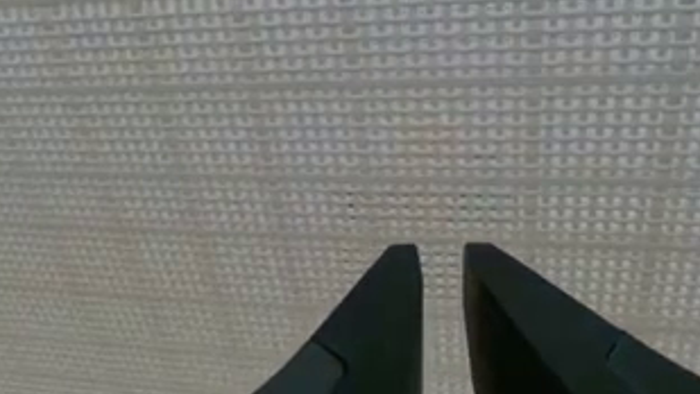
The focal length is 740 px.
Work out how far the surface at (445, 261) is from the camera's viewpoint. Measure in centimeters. Roughly 20.2 cm from the viewpoint.
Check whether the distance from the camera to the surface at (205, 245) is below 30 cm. Yes.
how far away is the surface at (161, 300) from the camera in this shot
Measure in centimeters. Estimated at 23.8 cm.
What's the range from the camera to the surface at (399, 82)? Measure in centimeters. 17.3 cm or so.
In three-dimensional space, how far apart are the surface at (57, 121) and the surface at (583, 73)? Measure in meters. Looks like 0.141 m.
